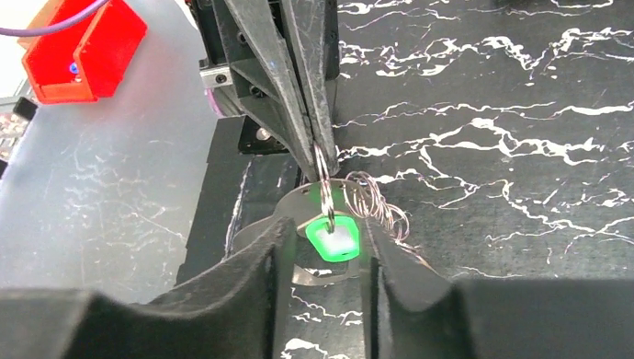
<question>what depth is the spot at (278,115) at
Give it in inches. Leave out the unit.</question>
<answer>8.0</answer>
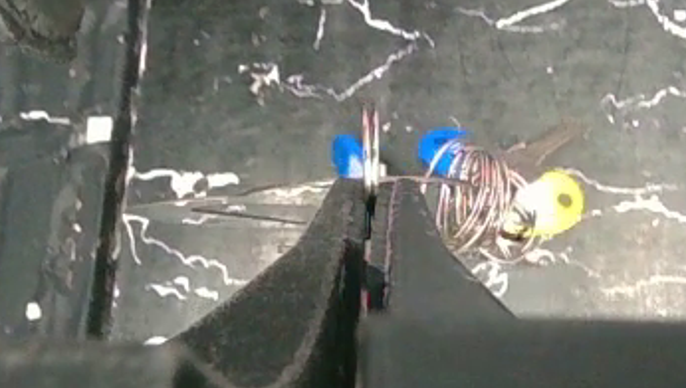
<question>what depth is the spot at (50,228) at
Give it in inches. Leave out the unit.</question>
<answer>14.0</answer>
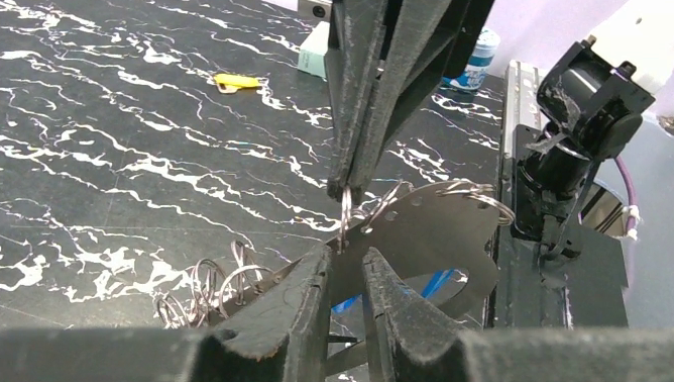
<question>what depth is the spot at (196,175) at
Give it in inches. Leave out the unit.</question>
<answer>15.6</answer>
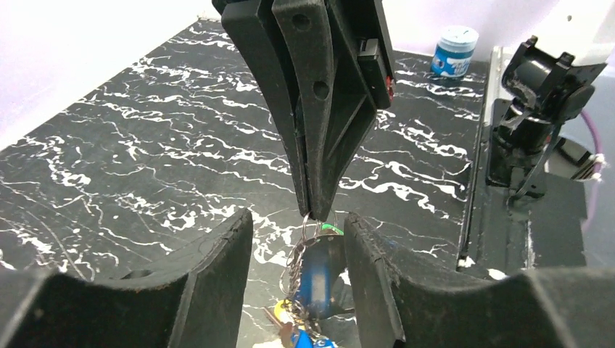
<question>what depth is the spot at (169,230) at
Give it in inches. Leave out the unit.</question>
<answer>15.5</answer>
